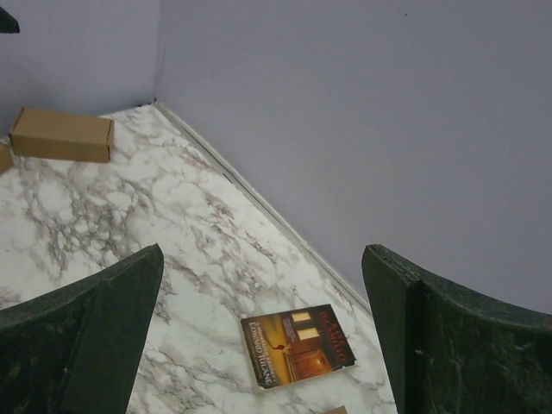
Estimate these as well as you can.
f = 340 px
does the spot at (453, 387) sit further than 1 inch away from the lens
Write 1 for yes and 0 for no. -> 1
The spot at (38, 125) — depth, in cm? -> 70.3 centimetres
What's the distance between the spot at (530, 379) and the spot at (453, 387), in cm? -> 2.3 centimetres
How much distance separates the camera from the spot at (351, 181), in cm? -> 66.4 centimetres
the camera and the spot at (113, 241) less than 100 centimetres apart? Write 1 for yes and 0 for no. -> 1
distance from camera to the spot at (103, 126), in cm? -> 76.4 centimetres
